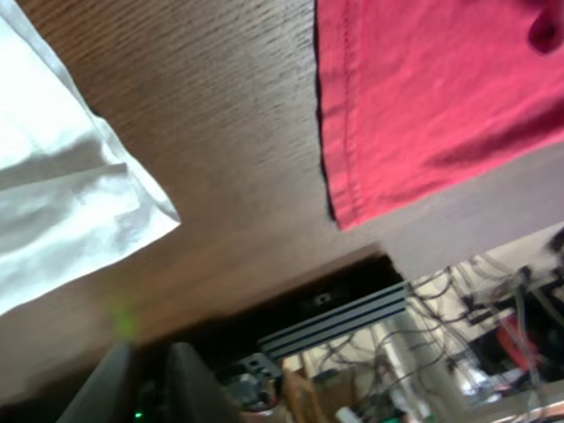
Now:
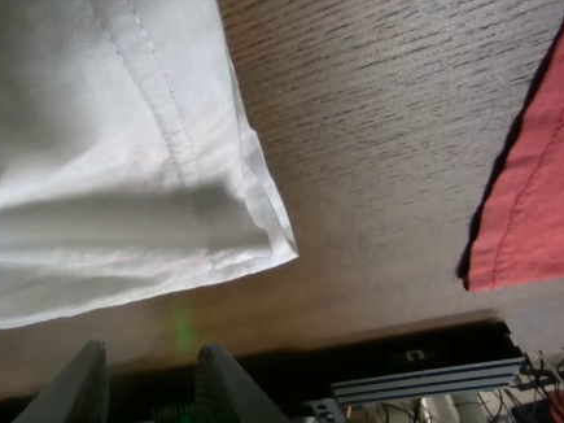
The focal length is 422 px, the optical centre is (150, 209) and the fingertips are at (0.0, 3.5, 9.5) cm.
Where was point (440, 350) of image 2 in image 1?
[341, 290]
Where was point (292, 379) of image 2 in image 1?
[221, 342]
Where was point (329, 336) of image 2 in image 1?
[245, 297]
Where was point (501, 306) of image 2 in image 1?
[380, 240]
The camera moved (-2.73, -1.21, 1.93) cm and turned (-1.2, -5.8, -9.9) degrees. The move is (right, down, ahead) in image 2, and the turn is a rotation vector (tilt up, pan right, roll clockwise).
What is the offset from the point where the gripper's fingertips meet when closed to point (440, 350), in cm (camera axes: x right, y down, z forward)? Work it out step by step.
Same point in image 1: (341, 290)
Lens distortion: small
Without the rotation = (341, 290) rotated by (1.2, 5.8, 9.9) degrees = (377, 322)
Shift in x = 377 - 440 = -63 px
Pixels from centre = 377 - 150 = 227 px
Depth = (focal length * move right - pixels from centre * move ahead) / shift = (422 * (-2.73) - 227 * 1.93) / (-63) = (-1152.06 - 438.11) / (-63) = -1590.17 / (-63) = 25.2 cm
Right of the camera ≈ 17.5 cm
Down from the camera ≈ 8.6 cm
From the fingertips = (right, down, depth) - fingertips = (17.5, 8.6, 25.2) - (0.0, 3.5, 9.5) = (17.5, 5.1, 15.7) cm
Between the fingers? no
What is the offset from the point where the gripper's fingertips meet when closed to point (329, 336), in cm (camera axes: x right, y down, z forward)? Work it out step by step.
Same point in image 1: (245, 297)
Lens distortion: small
Without the rotation = (245, 297) rotated by (1.2, 5.8, 9.9) degrees = (274, 309)
Shift in x = 274 - 329 = -55 px
Pixels from centre = 274 - 150 = 124 px
Depth = (focal length * move right - pixels from centre * move ahead) / shift = (422 * (-2.73) - 124 * 1.93) / (-55) = (-1152.06 - 239.32) / (-55) = -1391.38 / (-55) = 25.3 cm
Right of the camera = (x - centre x) * depth / focal length = (329 - 150) * 25.3 / 422 = 10.7 cm
Down from the camera = (y - centre y) * depth / focal length = (336 - 209) * 25.3 / 422 = 7.6 cm
From the fingertips = (right, down, depth) - fingertips = (10.7, 7.6, 25.3) - (0.0, 3.5, 9.5) = (10.7, 4.1, 15.8) cm
Between the fingers? no
